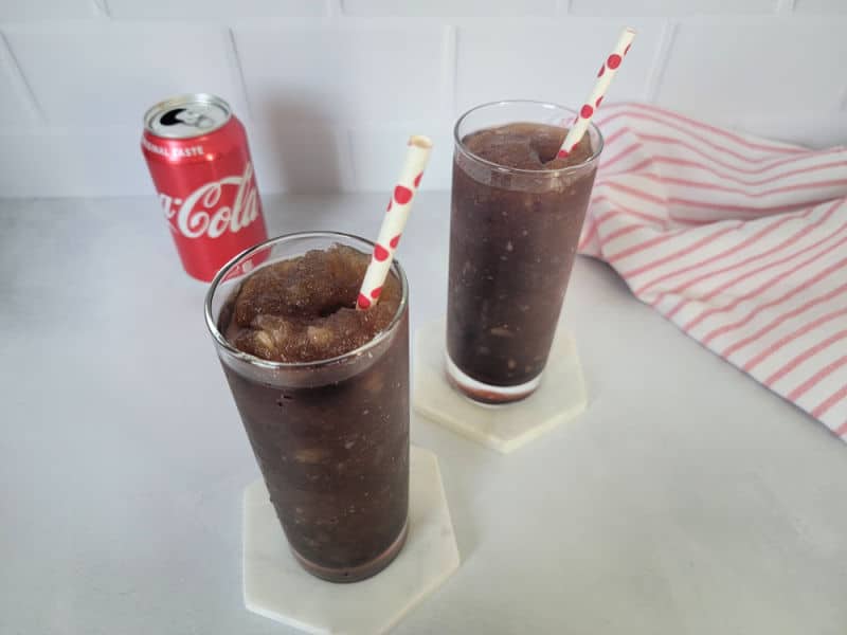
- Okay, and how long is the second tall glass at pixel column 510, row 255? No need to be exact. Don't use digits.
- six inches
- Can the hand, opened 4 inches, get around the second tall glass at pixel column 510, row 255? Write 1 for yes and 0 for no.
- 1
- What's the white hexagon coaster at pixel column 499, row 418's width? No need to be exact. Don't use digits.
- four inches
- Tell me the distance from the viewpoint to the tall clear glass at pixel column 326, row 429. No need to be exact. Don't use digits.
- thirteen inches
- Confirm or deny: the coca-cola can at pixel column 202, row 180 is wider than 1.6 inches. Write 1 for yes and 0 for no.
- 1
